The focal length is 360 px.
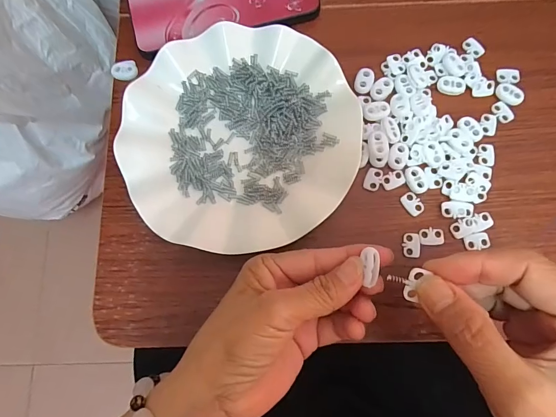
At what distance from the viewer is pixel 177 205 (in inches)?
10.79

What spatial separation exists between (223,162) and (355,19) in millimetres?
178

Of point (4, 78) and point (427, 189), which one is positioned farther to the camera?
point (4, 78)

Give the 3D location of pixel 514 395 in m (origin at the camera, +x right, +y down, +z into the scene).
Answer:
(0.099, 0.078, 0.149)

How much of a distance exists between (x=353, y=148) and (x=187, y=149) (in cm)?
13.3

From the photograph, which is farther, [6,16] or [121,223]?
[6,16]

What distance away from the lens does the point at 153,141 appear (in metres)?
0.287

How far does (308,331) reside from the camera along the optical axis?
0.766 feet

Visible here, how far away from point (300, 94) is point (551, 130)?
210 mm

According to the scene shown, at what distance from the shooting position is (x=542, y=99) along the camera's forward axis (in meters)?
0.299

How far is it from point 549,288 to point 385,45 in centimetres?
23.5

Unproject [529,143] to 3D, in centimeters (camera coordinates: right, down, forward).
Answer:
(20.7, -5.4, 29.2)

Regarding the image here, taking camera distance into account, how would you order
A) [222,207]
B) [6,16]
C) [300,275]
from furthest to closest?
1. [6,16]
2. [222,207]
3. [300,275]

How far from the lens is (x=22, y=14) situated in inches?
18.56

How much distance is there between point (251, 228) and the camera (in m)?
0.268

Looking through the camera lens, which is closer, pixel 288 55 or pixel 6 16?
pixel 288 55

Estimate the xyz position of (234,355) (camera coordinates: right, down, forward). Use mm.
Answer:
(-22, 74, 182)

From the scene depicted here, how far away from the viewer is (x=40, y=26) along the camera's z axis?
486mm

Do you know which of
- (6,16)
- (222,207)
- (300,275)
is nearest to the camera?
(300,275)

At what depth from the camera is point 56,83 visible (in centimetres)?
53.2

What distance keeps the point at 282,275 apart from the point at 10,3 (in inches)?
20.54

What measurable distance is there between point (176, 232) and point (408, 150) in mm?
194

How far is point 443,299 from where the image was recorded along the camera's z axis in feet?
0.579
